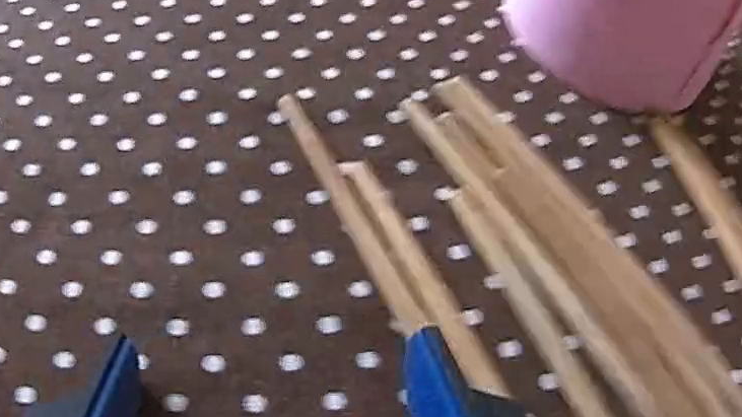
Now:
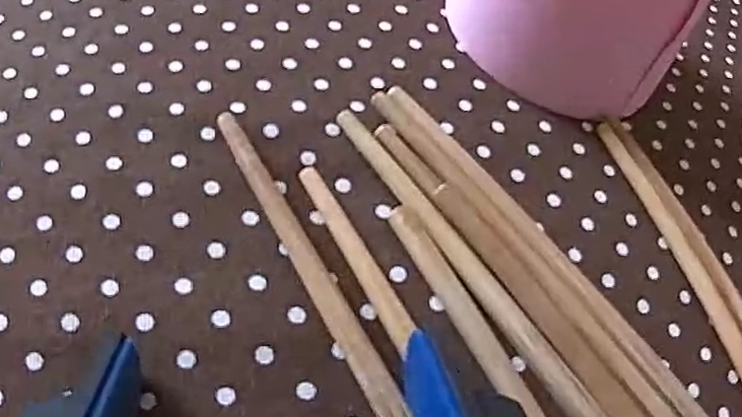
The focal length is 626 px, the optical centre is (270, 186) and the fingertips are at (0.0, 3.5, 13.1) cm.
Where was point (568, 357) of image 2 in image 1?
[620, 339]
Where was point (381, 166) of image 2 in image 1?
[442, 151]
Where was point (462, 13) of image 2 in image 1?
[519, 9]
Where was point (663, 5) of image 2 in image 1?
[710, 4]
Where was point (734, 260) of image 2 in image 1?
out of view
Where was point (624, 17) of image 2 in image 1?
[675, 14]
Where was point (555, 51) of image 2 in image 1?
[609, 46]
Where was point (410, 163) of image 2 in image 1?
[470, 149]
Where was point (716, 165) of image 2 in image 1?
out of view
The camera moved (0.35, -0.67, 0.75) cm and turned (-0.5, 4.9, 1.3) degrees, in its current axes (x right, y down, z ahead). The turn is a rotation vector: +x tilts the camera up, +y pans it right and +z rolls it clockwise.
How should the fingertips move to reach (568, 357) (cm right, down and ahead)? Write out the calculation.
Same point in image 1: (620, 339)
Lens distortion: noticeable, but triangulation still works here
Corrected for the turn = (620, 339) rotated by (0.5, -4.9, -1.3) degrees = (555, 320)
Disparity in y = 320 - 357 = -37 px
Pixels from centre = 320 - 186 = 134 px
Depth = (focal length * move down - pixels from centre * move ahead) / disparity = (626 * (-0.67) - 134 * 0.75) / (-37) = (-419.42 - 100.5) / (-37) = -519.92 / (-37) = 14.1 cm
Right of the camera ≈ 7.6 cm
Down from the camera ≈ 4.3 cm
From the fingertips = (right, down, depth) - fingertips = (7.6, 4.3, 14.1) - (0.0, 3.5, 13.1) = (7.6, 0.8, 1.0) cm
Between the fingers? no
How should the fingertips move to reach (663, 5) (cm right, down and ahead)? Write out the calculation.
Same point in image 1: (710, 4)
Lens distortion: too large to triangulate
Depth ≈ 16.1 cm
Right of the camera ≈ 12.2 cm
Down from the camera ≈ -5.6 cm
From the fingertips = (right, down, depth) - fingertips = (12.2, -5.6, 16.1) - (0.0, 3.5, 13.1) = (12.2, -9.1, 3.0) cm
Between the fingers? no
